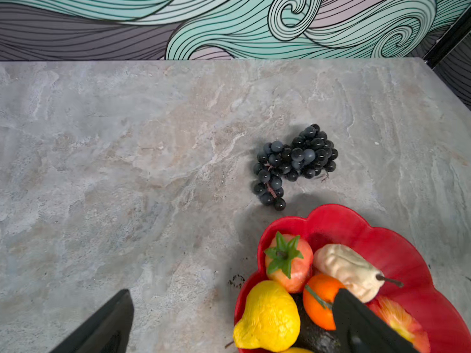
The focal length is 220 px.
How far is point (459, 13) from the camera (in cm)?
54.8
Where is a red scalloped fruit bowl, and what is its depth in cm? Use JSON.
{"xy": [334, 224], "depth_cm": 29.2}
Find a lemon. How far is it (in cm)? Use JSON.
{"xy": [267, 327], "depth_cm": 19.0}
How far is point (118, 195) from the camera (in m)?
0.308
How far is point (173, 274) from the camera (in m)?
0.270
